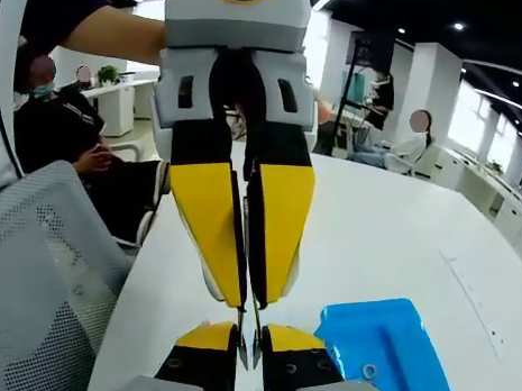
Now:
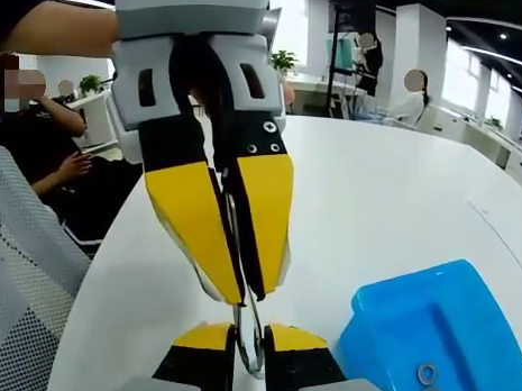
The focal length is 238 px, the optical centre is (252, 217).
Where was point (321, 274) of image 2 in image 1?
[305, 294]
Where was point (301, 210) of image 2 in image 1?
hidden
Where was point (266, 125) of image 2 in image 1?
moved
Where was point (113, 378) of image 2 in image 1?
[157, 351]
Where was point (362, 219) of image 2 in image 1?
[342, 257]
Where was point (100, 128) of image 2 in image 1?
[111, 118]
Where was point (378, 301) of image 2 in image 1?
[340, 316]
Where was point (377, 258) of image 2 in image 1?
[348, 289]
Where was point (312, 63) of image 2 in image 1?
[325, 90]
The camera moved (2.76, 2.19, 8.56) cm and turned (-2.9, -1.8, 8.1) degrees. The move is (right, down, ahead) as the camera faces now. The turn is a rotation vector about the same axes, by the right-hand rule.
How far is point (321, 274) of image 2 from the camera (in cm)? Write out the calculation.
In image 1: (305, 294)
Lens distortion: small
Corrected for the turn = (305, 294) rotated by (2.9, 1.8, -8.1) degrees = (322, 273)
Parallax in x = 322 − 321 = 1 px, too small to triangulate
Estimated depth ≈ 19.8 cm
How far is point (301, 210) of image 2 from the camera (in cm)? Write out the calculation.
In image 1: hidden, so can't triangulate
Estimated depth ≈ 27.2 cm
